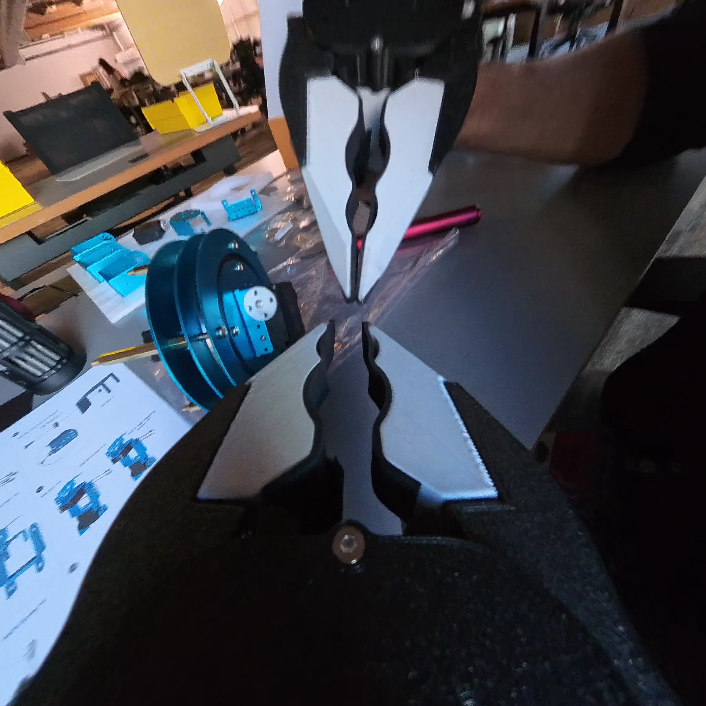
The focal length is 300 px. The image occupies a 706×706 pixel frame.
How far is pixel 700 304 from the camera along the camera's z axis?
8.50 inches

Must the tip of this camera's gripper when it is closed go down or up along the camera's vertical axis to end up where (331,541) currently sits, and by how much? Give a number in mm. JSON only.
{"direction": "down", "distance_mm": 48}

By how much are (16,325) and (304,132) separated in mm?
328

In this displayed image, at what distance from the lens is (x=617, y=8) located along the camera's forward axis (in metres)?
1.72

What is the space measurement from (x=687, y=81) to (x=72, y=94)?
225.6cm

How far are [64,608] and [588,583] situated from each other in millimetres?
258

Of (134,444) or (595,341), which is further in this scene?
(134,444)

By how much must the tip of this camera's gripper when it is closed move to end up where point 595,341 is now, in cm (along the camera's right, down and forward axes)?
(16.3, 0.7, 4.6)

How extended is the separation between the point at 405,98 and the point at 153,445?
0.902 ft

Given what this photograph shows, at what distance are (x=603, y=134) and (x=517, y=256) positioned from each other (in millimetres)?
140

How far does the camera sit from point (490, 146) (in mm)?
274

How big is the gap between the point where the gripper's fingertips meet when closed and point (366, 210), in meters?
0.31

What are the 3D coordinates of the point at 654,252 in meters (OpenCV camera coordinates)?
(0.239, -0.079, 0.235)

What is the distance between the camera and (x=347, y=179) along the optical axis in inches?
5.30

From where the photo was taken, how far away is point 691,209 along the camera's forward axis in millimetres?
1348

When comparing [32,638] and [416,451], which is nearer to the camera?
[416,451]

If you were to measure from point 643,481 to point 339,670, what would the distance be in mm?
289

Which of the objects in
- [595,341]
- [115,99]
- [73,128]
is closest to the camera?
[595,341]

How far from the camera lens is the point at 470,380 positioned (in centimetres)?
20.2

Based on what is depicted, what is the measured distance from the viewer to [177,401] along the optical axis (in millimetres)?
254

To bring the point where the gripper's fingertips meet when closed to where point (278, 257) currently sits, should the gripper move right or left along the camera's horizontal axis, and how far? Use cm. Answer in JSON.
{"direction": "left", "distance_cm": 9.4}

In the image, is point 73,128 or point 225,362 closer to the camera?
point 225,362

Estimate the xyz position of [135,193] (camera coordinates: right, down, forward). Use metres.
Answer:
(-0.818, -0.598, 1.114)

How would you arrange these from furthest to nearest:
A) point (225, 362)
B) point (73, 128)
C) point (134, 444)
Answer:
point (73, 128) > point (134, 444) > point (225, 362)

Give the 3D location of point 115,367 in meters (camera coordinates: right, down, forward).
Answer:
(-0.245, 0.015, 0.306)

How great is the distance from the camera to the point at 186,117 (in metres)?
1.21

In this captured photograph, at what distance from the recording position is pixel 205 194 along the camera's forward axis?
564 millimetres
